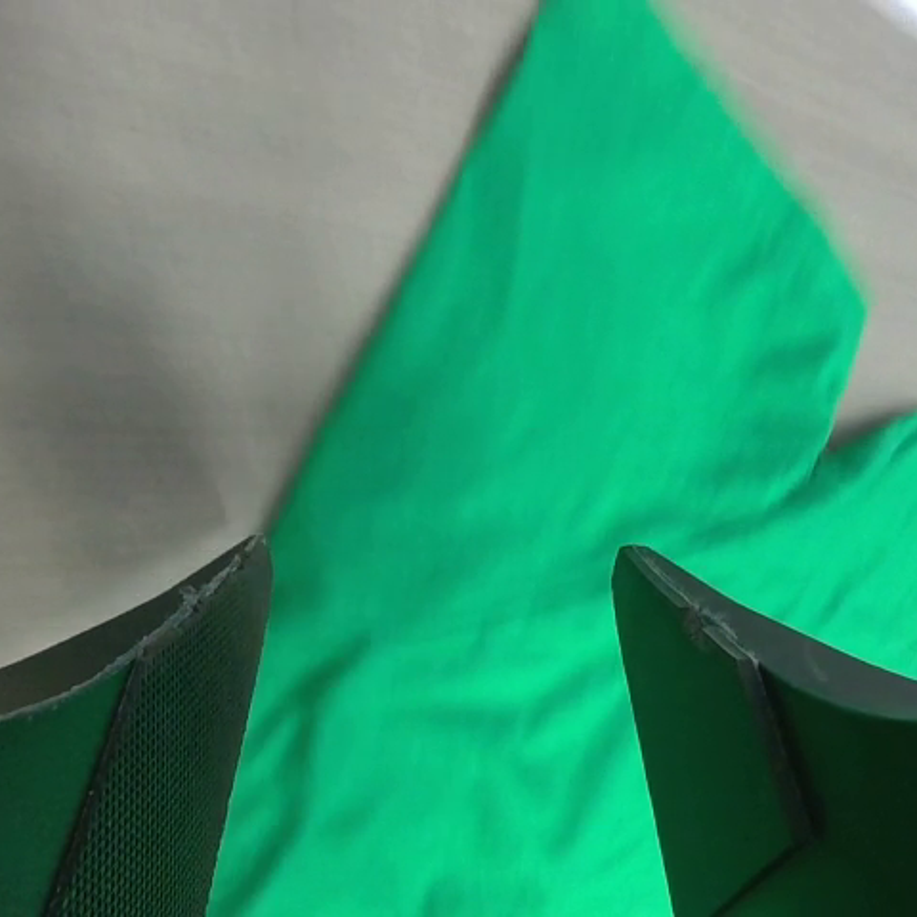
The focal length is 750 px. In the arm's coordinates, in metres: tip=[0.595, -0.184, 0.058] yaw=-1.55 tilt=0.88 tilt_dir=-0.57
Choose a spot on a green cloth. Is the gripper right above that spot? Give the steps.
Green cloth: at (608, 358)
Spot straight below the gripper: (362, 516)
Gap right in the image ≈ 0.077 m
Gap up in the image ≈ 0.035 m
Image right, in the arm's axes = (cos(yaw), sin(yaw)) = (cos(-1.55), sin(-1.55)) = (0.021, -1.000)
Image up, in the arm's axes = (-sin(yaw), cos(yaw)) = (1.000, 0.021)
Move = gap right · image right + gap up · image up = 0.077 · (0.021, -1.000) + 0.035 · (1.000, 0.021) = (0.037, -0.076) m
Goal = tip + move = (0.595, -0.184) + (0.037, -0.076) = (0.632, -0.260) m
Length of the move = √(0.037² + (-0.076)²) = 0.085 m
Lined up (within 0.02 m)? 0.085 ≥ 0.02, so no
